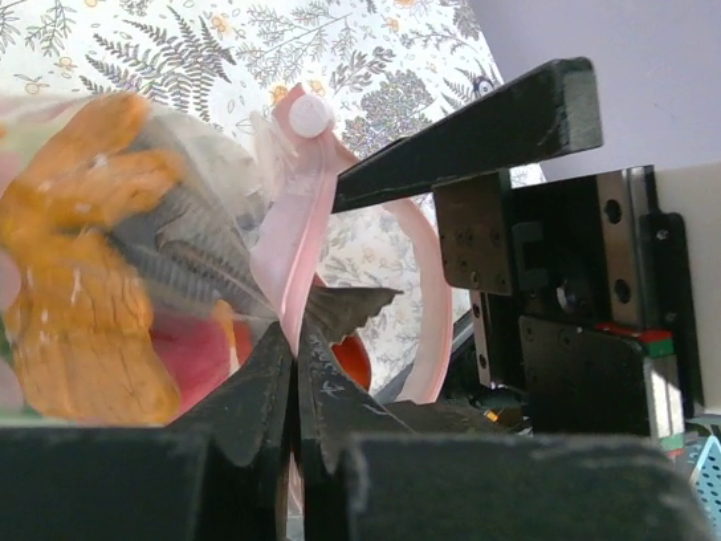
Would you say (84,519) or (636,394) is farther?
(636,394)

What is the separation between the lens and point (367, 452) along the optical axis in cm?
3.4

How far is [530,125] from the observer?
0.138 metres

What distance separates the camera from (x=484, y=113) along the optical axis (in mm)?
149

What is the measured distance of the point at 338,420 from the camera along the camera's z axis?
3.30 inches

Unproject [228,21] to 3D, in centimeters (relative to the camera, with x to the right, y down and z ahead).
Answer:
(-11.6, -21.8, 48.6)

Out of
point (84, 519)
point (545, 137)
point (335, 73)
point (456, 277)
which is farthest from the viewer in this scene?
point (335, 73)

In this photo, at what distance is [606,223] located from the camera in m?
0.148

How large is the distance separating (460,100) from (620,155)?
0.729 feet

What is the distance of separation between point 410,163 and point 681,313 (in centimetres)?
7.7

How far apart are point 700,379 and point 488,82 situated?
634mm

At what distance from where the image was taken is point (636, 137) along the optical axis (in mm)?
716

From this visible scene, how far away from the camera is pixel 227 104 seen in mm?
475

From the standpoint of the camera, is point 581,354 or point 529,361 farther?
point 529,361

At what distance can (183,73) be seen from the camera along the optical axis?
0.452 m

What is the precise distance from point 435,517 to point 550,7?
2.556 ft

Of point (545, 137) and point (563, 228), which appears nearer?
point (545, 137)

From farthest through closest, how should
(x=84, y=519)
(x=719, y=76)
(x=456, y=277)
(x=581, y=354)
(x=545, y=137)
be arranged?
1. (x=719, y=76)
2. (x=456, y=277)
3. (x=581, y=354)
4. (x=545, y=137)
5. (x=84, y=519)

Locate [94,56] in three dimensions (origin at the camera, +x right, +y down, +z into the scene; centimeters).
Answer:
(-20.0, -16.1, 40.6)

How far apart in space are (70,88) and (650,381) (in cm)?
40.7

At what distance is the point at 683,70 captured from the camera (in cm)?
65.2

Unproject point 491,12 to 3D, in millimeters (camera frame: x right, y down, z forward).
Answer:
(165, -329, 740)

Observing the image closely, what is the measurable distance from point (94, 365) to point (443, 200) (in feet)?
0.464
